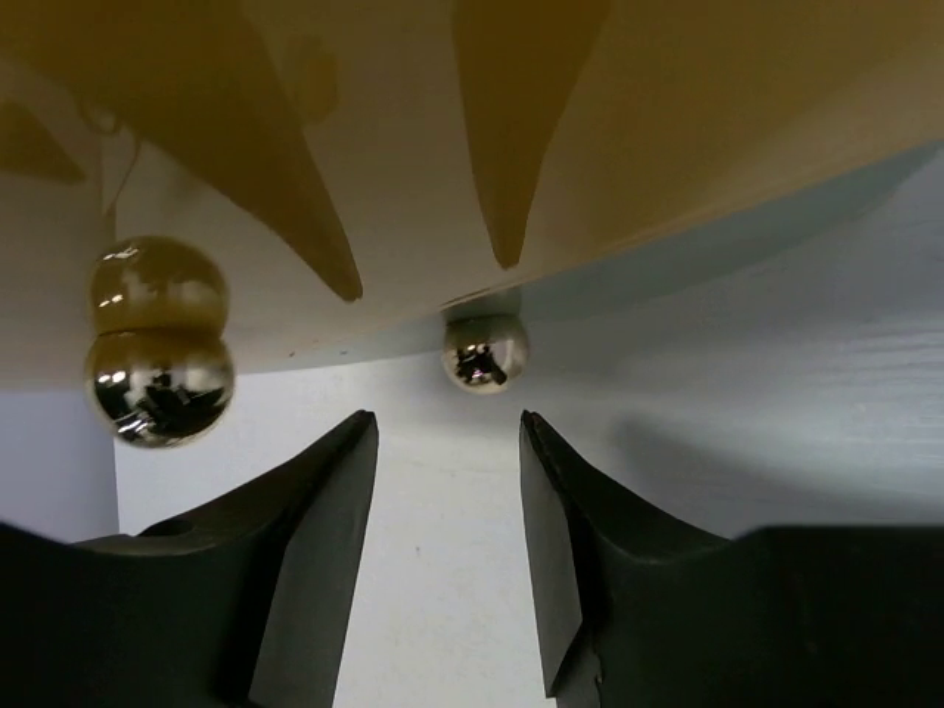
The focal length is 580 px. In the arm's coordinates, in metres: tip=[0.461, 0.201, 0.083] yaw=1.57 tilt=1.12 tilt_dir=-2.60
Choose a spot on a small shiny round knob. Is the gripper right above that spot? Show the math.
Small shiny round knob: at (484, 354)
Going straight down, the gripper lands at: (597, 412)
Error right in the picture ≈ 0.009 m (measured parallel to the ground, though from here the point appears left of the landing spot)
Error up in the picture ≈ 0.019 m
Picture right, in the arm's axes = (cos(yaw), sin(yaw)) = (cos(1.57), sin(1.57)) = (0.001, 1.000)
Picture up, in the arm's axes = (-sin(yaw), cos(yaw)) = (-1.000, 0.001)
Move = error right * picture right + error up * picture up = 0.009 * (0.001, 1.000) + 0.019 * (-1.000, 0.001) = (-0.019, 0.009) m
Goal = tip + move = (0.461, 0.201) + (-0.019, 0.009) = (0.442, 0.210) m
Distance to move = sqrt((-0.019)^2 + 0.009^2) = 0.021 m
Lined up (within 0.02 m)? 0.021 >= 0.02, so no
